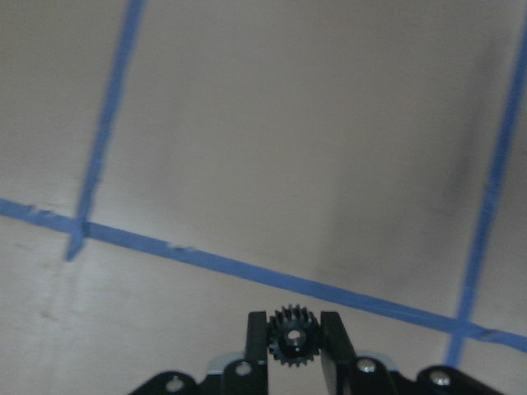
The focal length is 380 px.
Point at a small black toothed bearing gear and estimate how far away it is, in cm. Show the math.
Pixel: (293, 325)
Edges: (293, 307), (293, 364)
Span in the image = 364 − 307 = 57 px
True span ≈ 2.0 cm
Depth = focal length × true span ÷ span in the image = 380 × 2.0 ÷ 57 = 13.3 cm
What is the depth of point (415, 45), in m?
0.240
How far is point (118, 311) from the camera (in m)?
0.237
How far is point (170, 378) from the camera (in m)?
0.107
